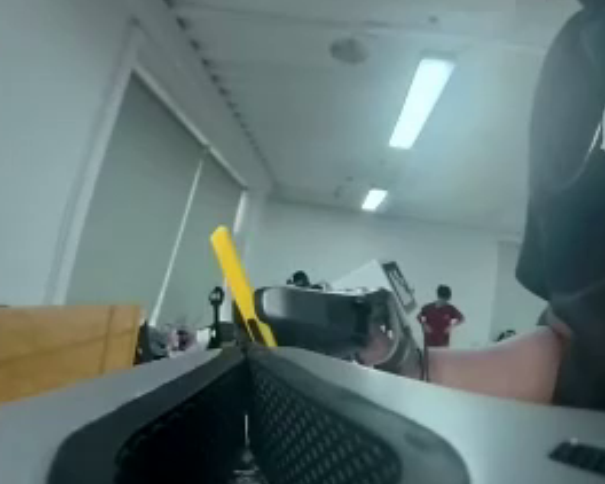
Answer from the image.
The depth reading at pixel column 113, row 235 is 2.34 meters.
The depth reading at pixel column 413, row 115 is 2.21 meters.
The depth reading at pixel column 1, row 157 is 1.07 meters.
